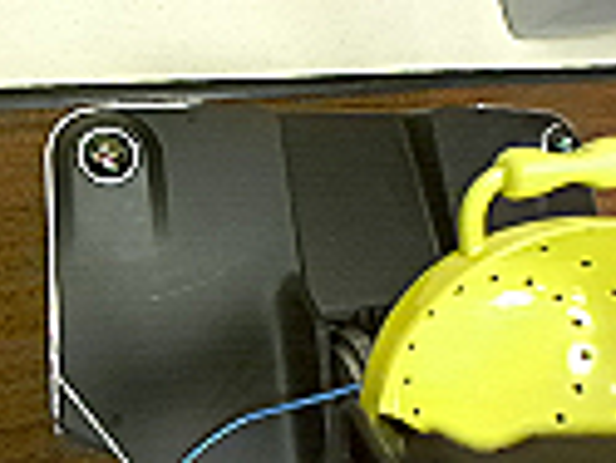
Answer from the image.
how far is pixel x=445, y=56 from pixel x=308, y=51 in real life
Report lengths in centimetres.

About 29 centimetres apart.

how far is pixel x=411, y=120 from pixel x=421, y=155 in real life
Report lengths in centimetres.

About 5 centimetres apart.

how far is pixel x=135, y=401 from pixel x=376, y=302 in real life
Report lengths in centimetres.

About 26 centimetres apart.

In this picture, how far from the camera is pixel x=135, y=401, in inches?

15 inches or so.

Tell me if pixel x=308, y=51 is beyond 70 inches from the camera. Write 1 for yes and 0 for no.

0

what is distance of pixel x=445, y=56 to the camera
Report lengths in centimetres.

Estimated at 91 centimetres.

